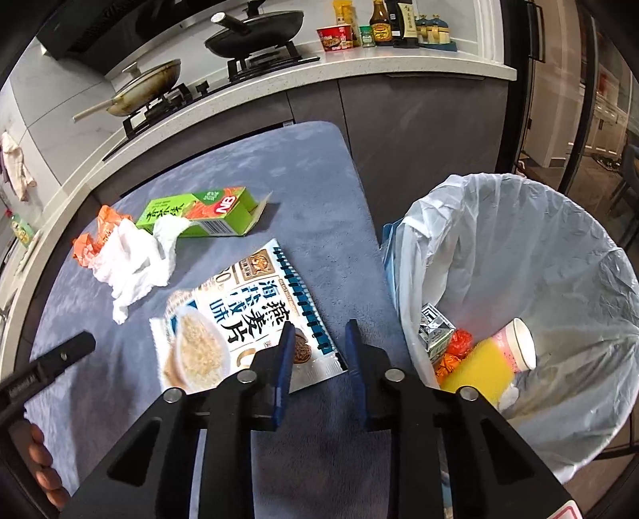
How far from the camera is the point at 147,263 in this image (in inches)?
7.64

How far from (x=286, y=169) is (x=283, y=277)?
159 mm

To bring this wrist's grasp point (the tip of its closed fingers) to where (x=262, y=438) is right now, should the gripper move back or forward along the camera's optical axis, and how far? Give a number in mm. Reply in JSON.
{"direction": "back", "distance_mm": 24}

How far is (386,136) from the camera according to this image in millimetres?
569

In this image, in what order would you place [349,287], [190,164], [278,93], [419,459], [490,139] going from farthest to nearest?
[490,139], [278,93], [190,164], [349,287], [419,459]

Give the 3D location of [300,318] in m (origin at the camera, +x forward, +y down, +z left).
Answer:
(0.129, 0.026, 0.011)

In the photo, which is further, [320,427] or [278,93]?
[278,93]

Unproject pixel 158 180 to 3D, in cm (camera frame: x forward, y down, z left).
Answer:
(36.2, -16.1, 29.7)

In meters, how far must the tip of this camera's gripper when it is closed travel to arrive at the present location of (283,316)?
0.024

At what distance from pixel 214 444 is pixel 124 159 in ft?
2.484

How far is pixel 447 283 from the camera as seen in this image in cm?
26.6

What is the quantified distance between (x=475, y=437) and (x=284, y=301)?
4.40 inches

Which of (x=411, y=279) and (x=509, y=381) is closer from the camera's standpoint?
(x=411, y=279)

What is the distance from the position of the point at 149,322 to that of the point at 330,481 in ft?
0.590

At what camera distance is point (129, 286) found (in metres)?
0.178

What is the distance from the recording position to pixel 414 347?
10.7 cm

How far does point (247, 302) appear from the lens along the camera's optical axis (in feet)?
0.447

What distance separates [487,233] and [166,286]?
1.027ft

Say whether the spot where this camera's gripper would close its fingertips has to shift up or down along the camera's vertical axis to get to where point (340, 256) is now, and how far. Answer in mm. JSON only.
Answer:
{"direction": "up", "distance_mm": 45}

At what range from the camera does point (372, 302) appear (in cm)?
14.1

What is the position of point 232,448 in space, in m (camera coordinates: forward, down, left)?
(0.046, 0.044, 0.022)

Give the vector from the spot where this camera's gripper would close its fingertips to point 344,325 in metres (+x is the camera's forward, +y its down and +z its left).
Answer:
(0.007, -0.004, -0.012)

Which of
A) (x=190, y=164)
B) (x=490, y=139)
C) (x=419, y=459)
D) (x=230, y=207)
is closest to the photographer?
(x=419, y=459)

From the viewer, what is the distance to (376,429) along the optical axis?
0.213 feet

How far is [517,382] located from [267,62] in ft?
3.197

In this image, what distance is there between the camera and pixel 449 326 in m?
0.225

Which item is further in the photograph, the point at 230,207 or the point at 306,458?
the point at 230,207
